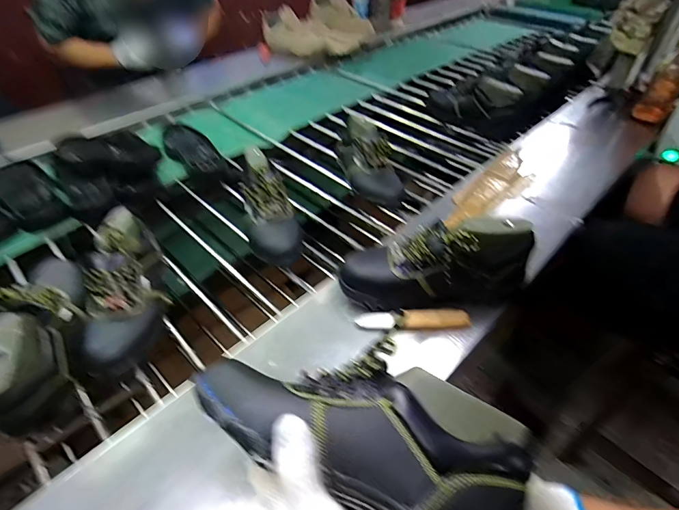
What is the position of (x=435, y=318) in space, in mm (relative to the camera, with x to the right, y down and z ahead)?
(139, 93, 568)

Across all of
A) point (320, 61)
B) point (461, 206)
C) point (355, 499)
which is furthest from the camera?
point (320, 61)

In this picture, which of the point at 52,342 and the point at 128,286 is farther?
the point at 128,286

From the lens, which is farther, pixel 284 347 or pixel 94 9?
pixel 94 9

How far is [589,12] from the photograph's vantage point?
2126 mm

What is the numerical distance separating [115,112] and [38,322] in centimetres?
104.4

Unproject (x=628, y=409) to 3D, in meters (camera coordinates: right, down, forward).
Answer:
(0.881, 0.469, 1.193)

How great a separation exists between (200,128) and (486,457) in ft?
3.685

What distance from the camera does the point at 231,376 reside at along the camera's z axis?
0.338m

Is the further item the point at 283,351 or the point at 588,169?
the point at 588,169

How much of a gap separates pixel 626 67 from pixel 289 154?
3.678 ft

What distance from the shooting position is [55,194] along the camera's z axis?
83.8 cm

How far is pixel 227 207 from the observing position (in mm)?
887

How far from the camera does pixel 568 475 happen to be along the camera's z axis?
3.574 ft

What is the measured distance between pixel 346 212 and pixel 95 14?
3.548 feet

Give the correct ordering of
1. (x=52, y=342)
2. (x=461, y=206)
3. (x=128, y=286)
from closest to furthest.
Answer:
(x=52, y=342), (x=128, y=286), (x=461, y=206)

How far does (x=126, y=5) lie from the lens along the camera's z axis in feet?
4.030

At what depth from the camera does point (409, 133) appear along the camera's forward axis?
1143mm

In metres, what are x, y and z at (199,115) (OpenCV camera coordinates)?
(-0.419, -0.417, 1.168)

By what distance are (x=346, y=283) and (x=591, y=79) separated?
1.242 meters

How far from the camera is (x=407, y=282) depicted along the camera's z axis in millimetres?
562

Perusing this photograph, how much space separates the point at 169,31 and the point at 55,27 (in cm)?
33.3

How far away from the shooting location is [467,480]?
271mm
